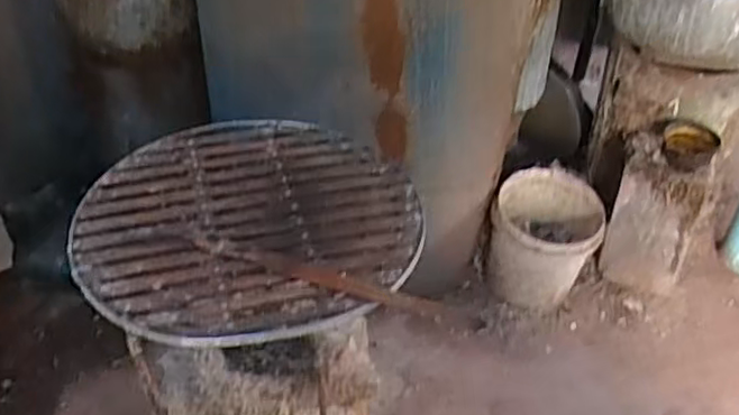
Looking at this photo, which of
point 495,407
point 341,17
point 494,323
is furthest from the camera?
point 494,323

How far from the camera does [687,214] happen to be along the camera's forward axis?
6.106ft

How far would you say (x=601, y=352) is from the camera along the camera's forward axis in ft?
6.059

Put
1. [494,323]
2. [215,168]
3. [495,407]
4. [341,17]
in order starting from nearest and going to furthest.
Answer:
[215,168], [341,17], [495,407], [494,323]

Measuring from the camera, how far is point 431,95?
161.8cm

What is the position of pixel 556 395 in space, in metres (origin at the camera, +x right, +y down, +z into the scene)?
(0.451, 0.454, 1.767)

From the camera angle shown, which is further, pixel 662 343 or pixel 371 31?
pixel 662 343

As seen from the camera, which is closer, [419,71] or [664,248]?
[419,71]

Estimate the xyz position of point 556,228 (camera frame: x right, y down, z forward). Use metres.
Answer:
(0.523, 0.058, 2.047)

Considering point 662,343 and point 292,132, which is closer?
point 292,132

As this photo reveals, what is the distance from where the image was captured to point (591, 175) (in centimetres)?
223.2

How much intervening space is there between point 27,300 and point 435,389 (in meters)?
1.046

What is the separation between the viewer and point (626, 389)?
177.5cm

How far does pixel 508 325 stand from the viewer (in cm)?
190.7

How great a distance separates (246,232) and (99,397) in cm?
106.0

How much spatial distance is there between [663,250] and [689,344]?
0.249 metres

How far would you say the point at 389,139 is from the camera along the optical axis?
165.2cm

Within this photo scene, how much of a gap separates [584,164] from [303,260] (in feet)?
5.736

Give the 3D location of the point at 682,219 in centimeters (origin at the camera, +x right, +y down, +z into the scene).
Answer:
(79.6, 3.0, 186.4)

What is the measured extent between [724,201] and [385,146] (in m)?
1.399

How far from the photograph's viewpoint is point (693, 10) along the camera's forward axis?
1706mm

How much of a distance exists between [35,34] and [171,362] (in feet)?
4.858

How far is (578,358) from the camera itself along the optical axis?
183.8cm
